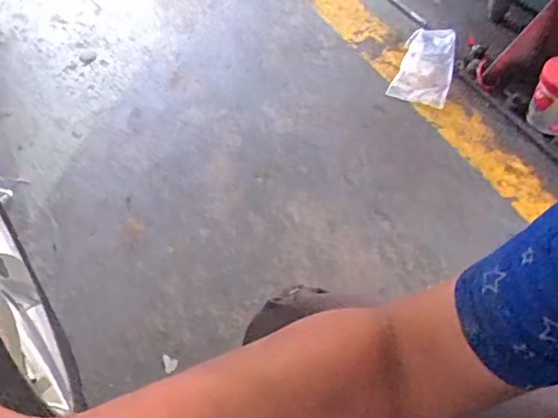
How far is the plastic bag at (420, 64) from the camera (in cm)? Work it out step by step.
Edges: (435, 29), (413, 102)
Real size ~ 17.6 cm
Size in pixels = sqrt((435 - 413)**2 + (102 - 29)**2) = 76 px
Focal length ~ 560 px
Distance from the camera = focal length * real size / size in pixels = 560 * 17.6 / 76 = 129.7 cm
